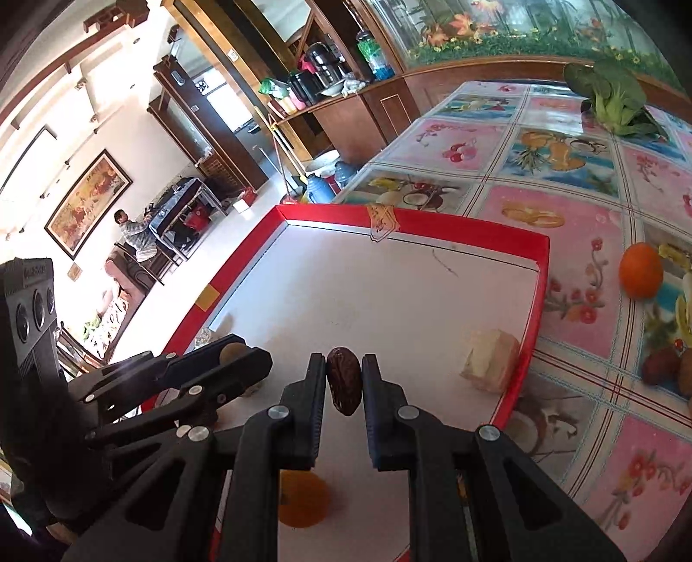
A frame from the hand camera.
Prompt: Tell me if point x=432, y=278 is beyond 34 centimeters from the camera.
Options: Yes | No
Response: No

